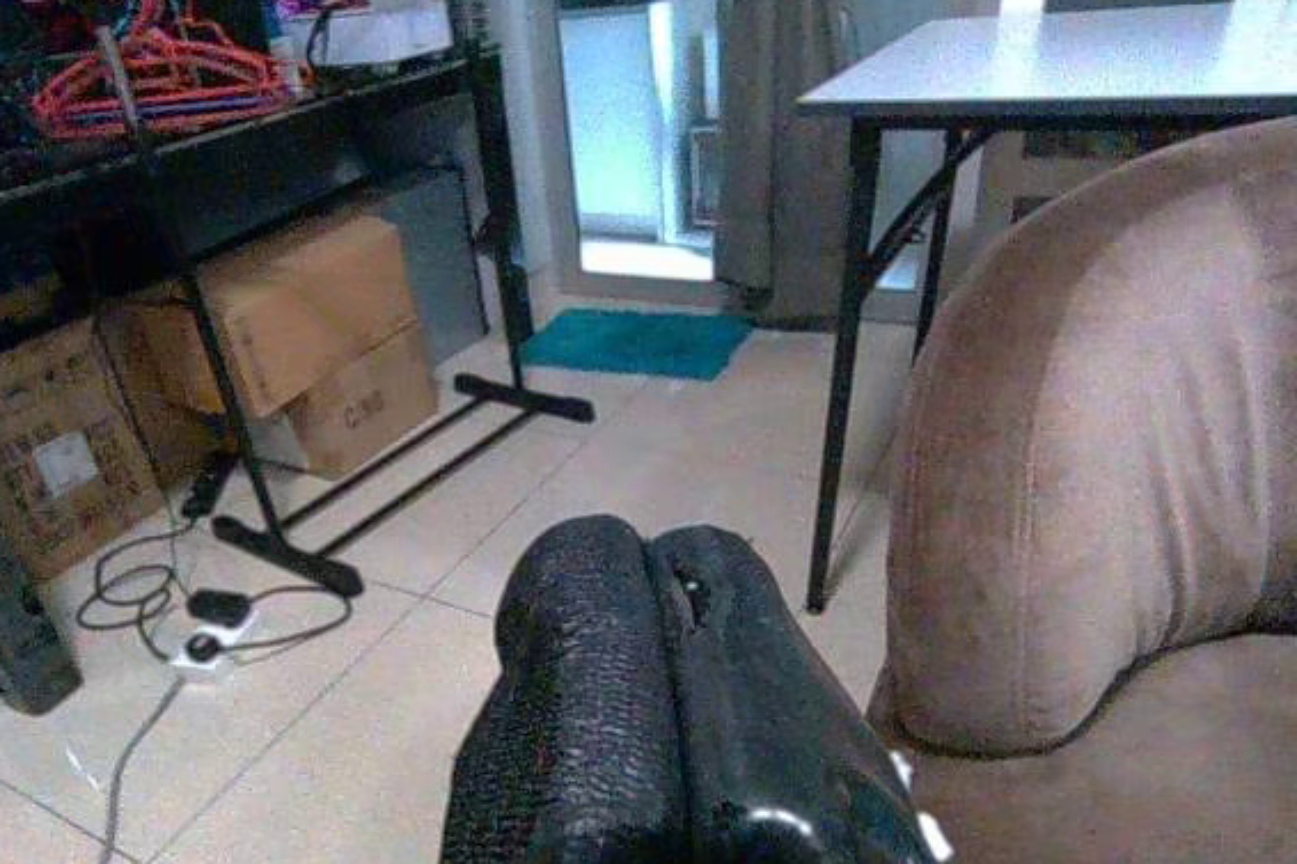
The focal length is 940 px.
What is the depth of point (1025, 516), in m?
0.576
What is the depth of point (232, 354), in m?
1.532
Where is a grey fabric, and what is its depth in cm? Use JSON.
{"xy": [1096, 516], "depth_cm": 60.3}
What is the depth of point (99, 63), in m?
1.218
